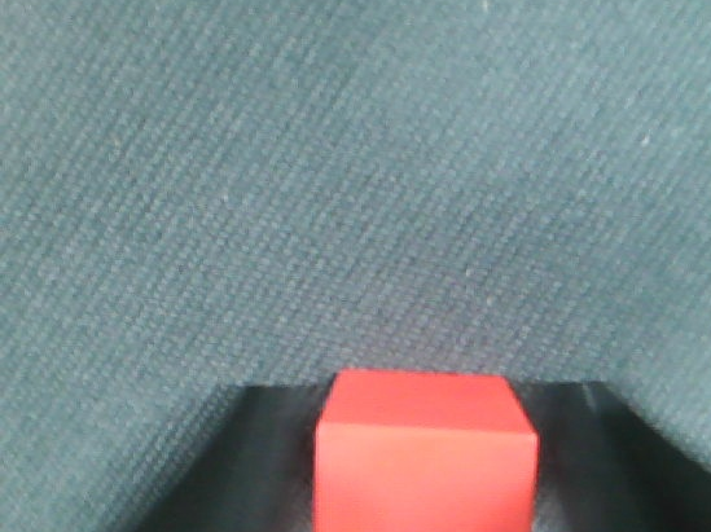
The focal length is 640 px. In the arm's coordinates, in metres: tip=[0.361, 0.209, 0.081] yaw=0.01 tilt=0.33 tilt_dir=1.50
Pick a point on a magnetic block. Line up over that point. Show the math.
Magnetic block: at (428, 456)
Going straight down, the gripper lands at: (414, 410)
Offset right in the image ≈ 0.001 m
Offset up in the image ≈ 0.002 m
Image right, in the arm's axes = (cos(yaw), sin(yaw)) = (cos(0.01), sin(0.01)) = (1.000, 0.010)
Image up, in the arm's axes = (-sin(yaw), cos(yaw)) = (-0.010, 1.000)
Move = offset right × image right + offset up × image up = 0.001 × (1.000, 0.010) + 0.002 × (-0.010, 1.000) = (0.001, 0.002) m
Target = tip + move = (0.361, 0.209) + (0.001, 0.002) = (0.362, 0.211) m
Length of the move = √(0.001² + 0.002²) = 0.002 m
Lined up already (within 0.02 m)? 0.002 < 0.02, so yes
